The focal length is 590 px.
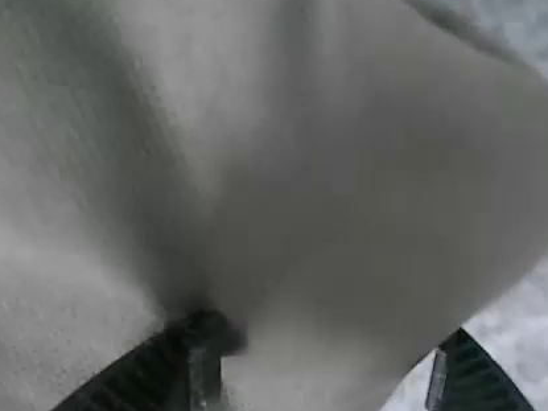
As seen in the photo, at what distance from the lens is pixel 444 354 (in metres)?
0.11

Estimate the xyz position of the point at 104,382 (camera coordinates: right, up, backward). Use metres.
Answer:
(-0.029, -0.031, -0.101)

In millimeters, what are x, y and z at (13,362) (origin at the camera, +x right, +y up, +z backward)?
(-65, -39, -145)

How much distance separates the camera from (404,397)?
0.454 feet

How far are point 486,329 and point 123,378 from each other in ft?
0.25

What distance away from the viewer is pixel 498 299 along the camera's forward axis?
0.408 feet

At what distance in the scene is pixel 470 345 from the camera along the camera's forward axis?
0.12 m

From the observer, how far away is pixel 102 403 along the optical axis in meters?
0.10

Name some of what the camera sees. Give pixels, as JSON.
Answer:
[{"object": "olive cloth", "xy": [91, 142]}]

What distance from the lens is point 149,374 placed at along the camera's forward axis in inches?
4.20

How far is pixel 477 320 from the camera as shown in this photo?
0.13 metres

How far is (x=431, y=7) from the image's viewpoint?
0.314 feet
